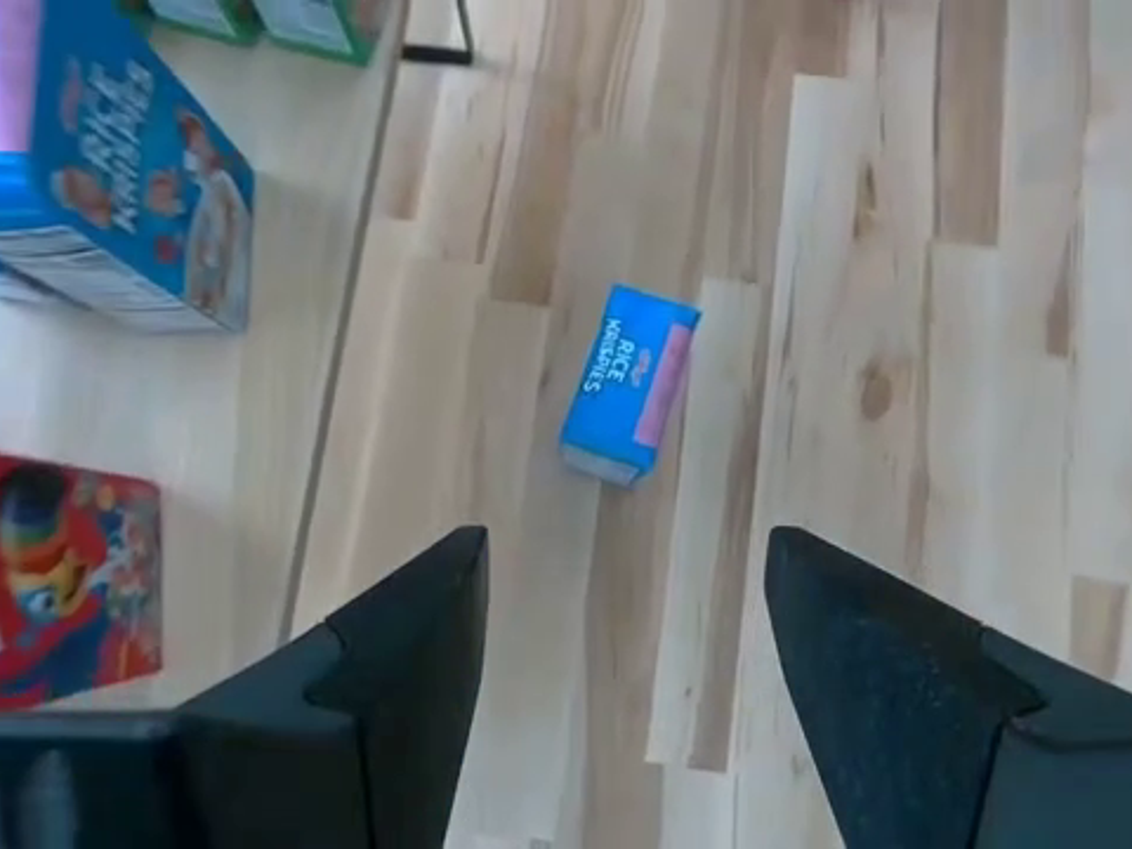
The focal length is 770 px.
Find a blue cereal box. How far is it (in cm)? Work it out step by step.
Location: (640, 354)
Opposite edges: (585, 371), (674, 403)
Size in pixels = sqrt((674 - 585)**2 + (403 - 371)**2) = 95 px
Actual size ~ 4.0 cm
Depth = focal length * actual size / size in pixels = 770 * 4.0 / 95 = 32.4 cm
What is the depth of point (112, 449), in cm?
30.0
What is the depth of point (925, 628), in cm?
7.4
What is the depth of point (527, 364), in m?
0.456
